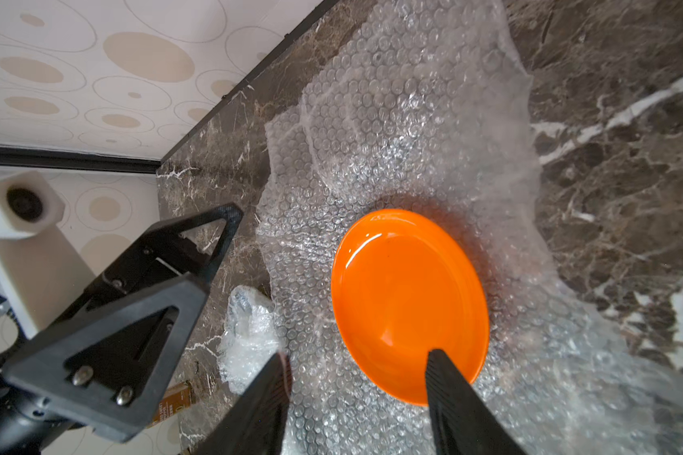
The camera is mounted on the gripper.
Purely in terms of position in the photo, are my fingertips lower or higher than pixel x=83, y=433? In the photo, the fingertips appear higher than pixel x=83, y=433.
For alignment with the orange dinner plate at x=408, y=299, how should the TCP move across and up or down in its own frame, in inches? Move 1.7 in right and 3.4 in down.
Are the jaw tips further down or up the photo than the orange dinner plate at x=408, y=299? In the photo, the jaw tips appear further down.
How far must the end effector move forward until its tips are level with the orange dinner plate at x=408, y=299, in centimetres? Around 12.1 cm to go.
